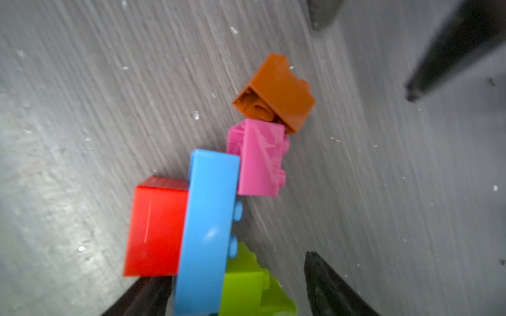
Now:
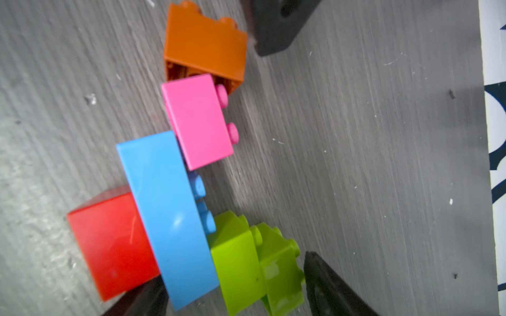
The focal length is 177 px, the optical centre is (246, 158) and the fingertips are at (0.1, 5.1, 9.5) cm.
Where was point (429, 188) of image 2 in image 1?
[473, 176]
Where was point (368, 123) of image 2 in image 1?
[411, 116]
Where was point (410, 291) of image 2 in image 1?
[457, 277]
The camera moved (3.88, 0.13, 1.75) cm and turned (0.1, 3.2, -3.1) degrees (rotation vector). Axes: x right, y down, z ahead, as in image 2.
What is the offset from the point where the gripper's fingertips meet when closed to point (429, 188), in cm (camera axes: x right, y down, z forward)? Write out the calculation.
Same point in image 1: (473, 176)
Lens distortion: small
With the camera's turn undone = (473, 176) rotated by (-0.1, -3.2, 3.1) degrees = (447, 186)
Shift in x = 447 - 429 = 18 px
Pixels from centre = 447 - 246 = 201 px
Depth = (focal length * move right - pixels from centre * move ahead) / shift = (177 * 3.88 - 201 * 1.75) / 18 = (686.76 - 351.75) / 18 = 335.01 / 18 = 18.6 cm
Right of the camera ≈ 19.3 cm
Down from the camera ≈ 2.9 cm
From the fingertips = (right, down, depth) - fingertips = (19.3, 2.9, 18.6) - (0.1, 5.1, 9.5) = (19.2, -2.2, 9.1) cm
Between the fingers? no
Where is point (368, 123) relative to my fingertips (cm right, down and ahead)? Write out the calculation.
Same point in image 1: (411, 116)
Lens distortion: small
With the camera's turn undone = (411, 116) rotated by (-0.1, -3.2, 3.1) degrees = (395, 127)
Shift in x = 395 - 368 = 27 px
Pixels from centre = 395 - 246 = 149 px
Depth = (focal length * move right - pixels from centre * move ahead) / shift = (177 * 3.88 - 149 * 1.75) / 27 = (686.76 - 260.75) / 27 = 426.01 / 27 = 15.8 cm
Right of the camera = (x - centre x) * depth / focal length = (368 - 246) * 15.8 / 177 = 10.9 cm
Down from the camera = (y - centre y) * depth / focal length = (123 - 158) * 15.8 / 177 = -3.1 cm
From the fingertips = (right, down, depth) - fingertips = (10.9, -3.1, 15.8) - (0.1, 5.1, 9.5) = (10.8, -8.2, 6.3) cm
Between the fingers? no
